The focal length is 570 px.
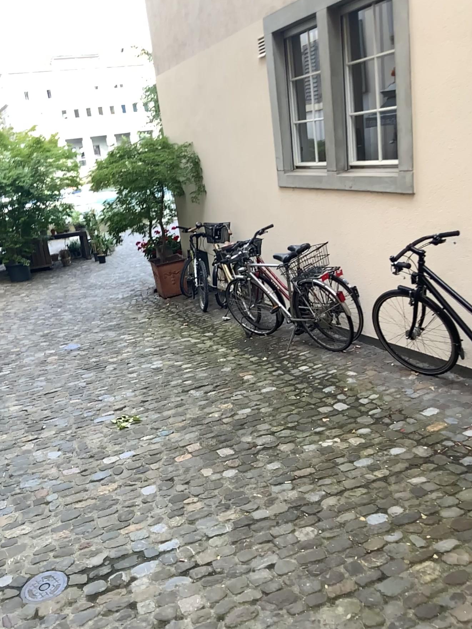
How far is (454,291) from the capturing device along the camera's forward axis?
3.81 meters

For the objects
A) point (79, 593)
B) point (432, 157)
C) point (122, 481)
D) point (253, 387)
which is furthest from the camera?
point (253, 387)

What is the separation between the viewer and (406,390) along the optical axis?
3.94m

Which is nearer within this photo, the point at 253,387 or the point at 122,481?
the point at 122,481

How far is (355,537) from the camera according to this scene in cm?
242

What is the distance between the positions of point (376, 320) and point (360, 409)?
1198 mm

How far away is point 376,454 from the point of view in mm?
3131

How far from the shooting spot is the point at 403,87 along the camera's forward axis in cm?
384

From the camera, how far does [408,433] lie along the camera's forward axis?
333cm

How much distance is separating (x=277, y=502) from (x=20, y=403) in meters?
2.78

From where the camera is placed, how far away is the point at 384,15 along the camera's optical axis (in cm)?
404

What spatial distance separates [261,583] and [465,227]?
8.34ft

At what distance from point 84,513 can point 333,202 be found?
3264mm

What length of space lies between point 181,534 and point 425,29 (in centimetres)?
329

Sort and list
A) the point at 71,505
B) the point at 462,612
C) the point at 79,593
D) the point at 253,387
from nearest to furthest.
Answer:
the point at 462,612, the point at 79,593, the point at 71,505, the point at 253,387

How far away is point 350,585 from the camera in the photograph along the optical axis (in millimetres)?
2145

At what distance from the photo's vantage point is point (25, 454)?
12.3 feet

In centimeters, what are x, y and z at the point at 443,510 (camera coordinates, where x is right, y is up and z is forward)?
(92, -87, 252)

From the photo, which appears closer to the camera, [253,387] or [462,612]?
[462,612]

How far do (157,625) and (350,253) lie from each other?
3.50 meters

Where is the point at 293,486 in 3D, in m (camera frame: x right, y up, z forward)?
(0.30, -0.88, 2.91)

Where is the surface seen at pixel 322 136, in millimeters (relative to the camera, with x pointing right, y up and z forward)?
(759, 1553, 4953)

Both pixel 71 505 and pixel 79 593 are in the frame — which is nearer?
pixel 79 593
